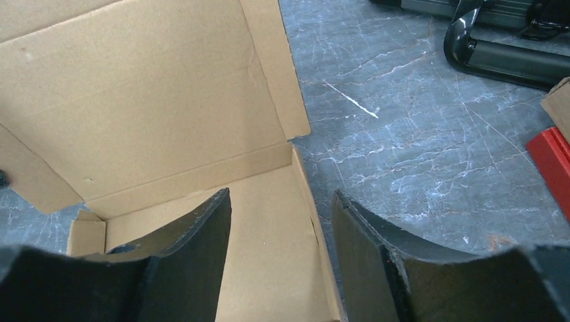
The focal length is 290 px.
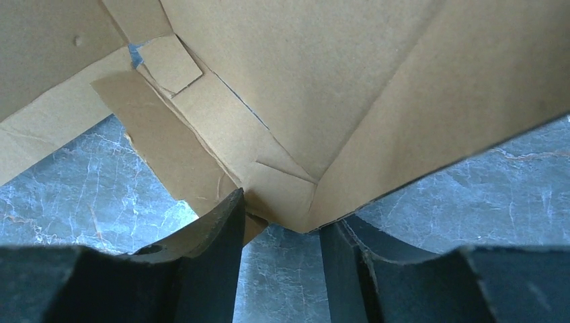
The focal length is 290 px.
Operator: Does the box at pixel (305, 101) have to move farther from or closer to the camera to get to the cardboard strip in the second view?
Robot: farther
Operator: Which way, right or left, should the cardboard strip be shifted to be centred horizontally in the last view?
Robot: right
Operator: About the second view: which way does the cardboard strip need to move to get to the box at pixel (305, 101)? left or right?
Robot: right
